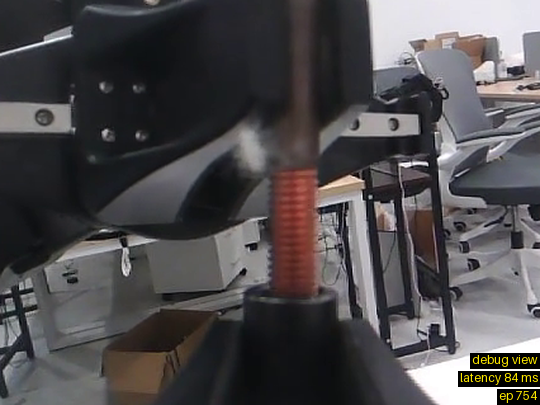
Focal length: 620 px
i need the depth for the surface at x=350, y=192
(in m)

Maybe 1.84 m.

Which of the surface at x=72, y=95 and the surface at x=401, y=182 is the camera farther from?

The surface at x=401, y=182.

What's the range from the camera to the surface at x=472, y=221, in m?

Estimated at 3.37 m.

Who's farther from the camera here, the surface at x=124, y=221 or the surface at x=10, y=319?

The surface at x=10, y=319 lies farther out.

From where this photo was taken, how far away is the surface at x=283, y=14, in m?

It's about 0.10 m away.

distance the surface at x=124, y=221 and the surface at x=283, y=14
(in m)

About 0.08 m.

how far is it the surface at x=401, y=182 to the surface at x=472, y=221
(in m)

About 1.42 m, straight-line.

